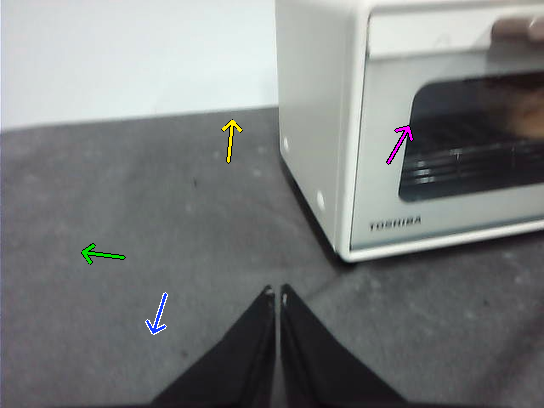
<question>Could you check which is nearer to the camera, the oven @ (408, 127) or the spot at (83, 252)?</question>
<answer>Looks like the oven @ (408, 127).</answer>
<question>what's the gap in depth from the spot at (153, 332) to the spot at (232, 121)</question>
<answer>Close to 36.7cm.</answer>
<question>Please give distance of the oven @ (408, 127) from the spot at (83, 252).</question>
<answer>roughly 29.3cm</answer>
